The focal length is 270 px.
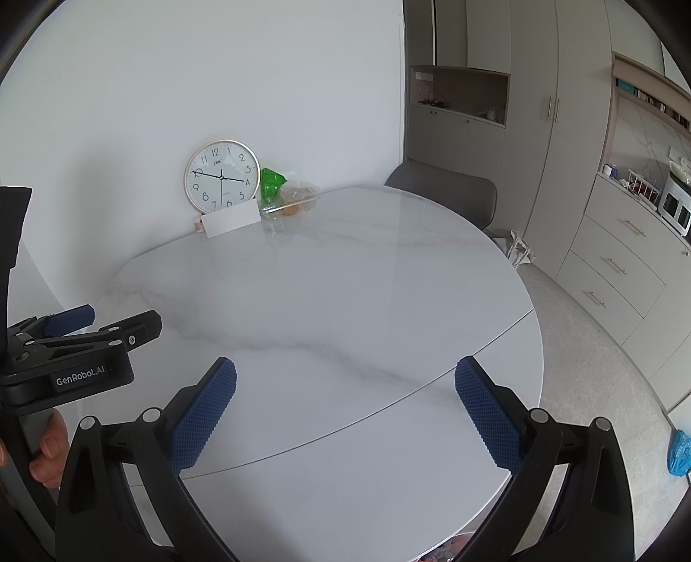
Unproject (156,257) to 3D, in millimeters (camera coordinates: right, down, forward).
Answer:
(-631, -90, 733)

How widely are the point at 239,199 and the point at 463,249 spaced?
704 mm

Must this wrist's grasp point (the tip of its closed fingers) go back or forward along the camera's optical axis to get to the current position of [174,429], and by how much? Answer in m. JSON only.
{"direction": "back", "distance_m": 0.068}

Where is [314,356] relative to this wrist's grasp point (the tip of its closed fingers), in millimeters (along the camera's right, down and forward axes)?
(-56, 92, 340)

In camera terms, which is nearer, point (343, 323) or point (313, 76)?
point (343, 323)

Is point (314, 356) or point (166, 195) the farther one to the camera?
point (166, 195)

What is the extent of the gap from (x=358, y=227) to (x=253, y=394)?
557 millimetres

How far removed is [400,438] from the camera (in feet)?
1.150

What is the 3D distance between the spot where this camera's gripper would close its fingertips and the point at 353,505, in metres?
0.307

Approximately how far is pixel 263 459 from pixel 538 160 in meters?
2.131

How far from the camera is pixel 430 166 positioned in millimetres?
1010

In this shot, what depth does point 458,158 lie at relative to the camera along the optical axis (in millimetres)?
2044

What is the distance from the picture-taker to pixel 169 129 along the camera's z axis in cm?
57.7

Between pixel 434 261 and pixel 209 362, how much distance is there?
0.572 meters

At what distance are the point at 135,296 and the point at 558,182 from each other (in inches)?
90.04

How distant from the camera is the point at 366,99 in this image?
81.2 cm

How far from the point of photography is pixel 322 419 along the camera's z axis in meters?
0.379

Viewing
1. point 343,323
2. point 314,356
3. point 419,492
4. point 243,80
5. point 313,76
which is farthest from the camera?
point 313,76

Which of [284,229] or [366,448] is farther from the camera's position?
[284,229]

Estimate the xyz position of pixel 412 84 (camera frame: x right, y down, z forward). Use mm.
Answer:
(689, -2027, 2084)

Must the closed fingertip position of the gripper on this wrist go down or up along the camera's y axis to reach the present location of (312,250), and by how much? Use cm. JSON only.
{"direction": "up", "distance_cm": 12.8}

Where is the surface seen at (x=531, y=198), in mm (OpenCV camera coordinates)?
(1381, -635, 1546)

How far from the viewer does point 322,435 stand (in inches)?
14.16

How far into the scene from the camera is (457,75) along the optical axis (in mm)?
1736

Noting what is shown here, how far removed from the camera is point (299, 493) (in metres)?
0.290

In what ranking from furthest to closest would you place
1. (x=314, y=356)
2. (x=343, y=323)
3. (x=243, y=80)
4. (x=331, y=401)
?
(x=243, y=80) → (x=343, y=323) → (x=314, y=356) → (x=331, y=401)

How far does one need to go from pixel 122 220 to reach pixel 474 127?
2.379m
